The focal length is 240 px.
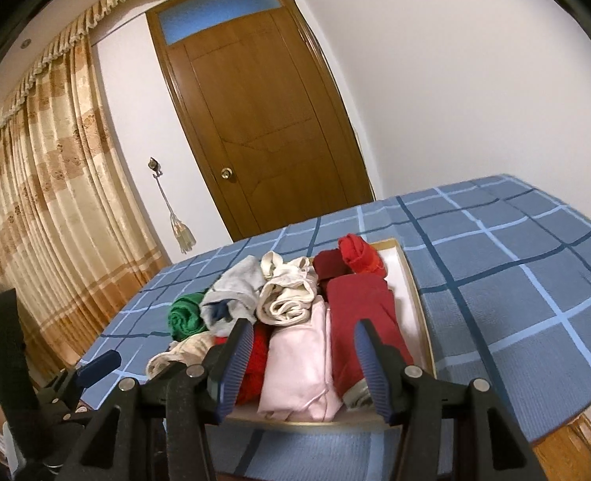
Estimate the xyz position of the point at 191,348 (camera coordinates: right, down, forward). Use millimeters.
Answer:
(-114, 115, 227)

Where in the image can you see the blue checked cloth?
(517, 305)

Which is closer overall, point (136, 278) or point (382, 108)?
point (382, 108)

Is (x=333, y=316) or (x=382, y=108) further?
(x=382, y=108)

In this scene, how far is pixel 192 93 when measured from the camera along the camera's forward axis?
3.647ft

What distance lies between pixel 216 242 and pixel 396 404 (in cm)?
145.7

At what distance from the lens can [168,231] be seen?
1345 millimetres

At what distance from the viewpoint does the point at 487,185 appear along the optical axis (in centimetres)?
43.4

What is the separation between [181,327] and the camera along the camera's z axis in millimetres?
256

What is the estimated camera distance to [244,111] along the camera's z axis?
1.21 m

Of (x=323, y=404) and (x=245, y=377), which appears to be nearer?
(x=323, y=404)

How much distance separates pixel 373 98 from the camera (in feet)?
3.42

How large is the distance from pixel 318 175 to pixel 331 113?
0.39m

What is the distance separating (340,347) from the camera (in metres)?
0.18

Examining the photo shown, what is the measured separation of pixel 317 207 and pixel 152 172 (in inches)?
40.48

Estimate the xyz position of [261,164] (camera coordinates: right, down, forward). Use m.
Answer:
(-0.194, -0.434, 1.324)

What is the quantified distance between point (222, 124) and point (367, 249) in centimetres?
123.7

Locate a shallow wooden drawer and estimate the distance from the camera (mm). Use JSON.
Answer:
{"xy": [416, 307], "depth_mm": 218}

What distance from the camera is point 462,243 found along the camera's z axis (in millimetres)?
298
